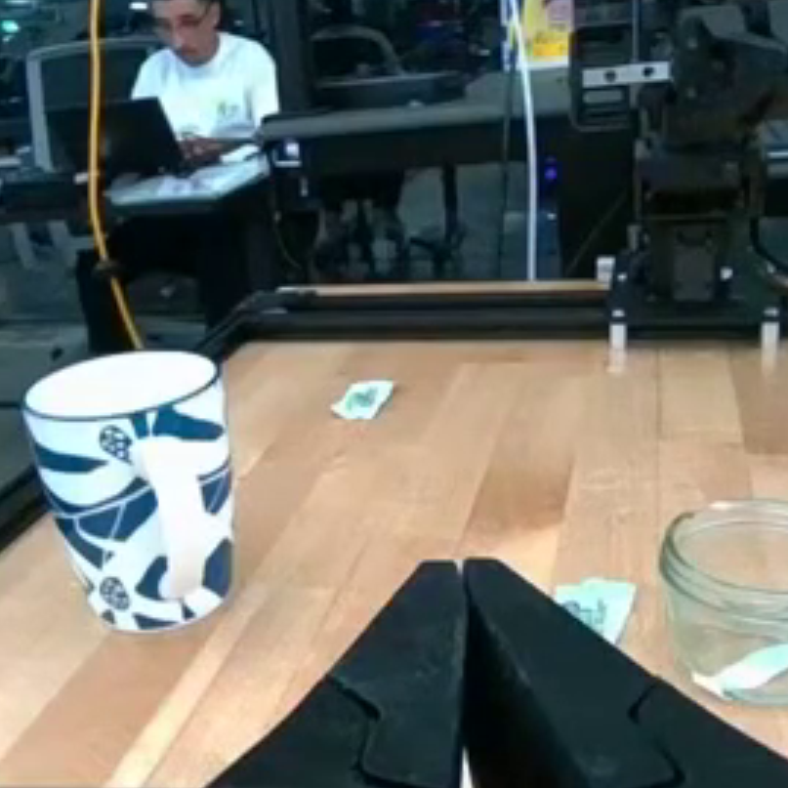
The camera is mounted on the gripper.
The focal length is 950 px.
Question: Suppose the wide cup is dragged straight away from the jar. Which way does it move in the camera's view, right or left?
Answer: left

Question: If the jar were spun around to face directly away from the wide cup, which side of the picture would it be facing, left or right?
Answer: right

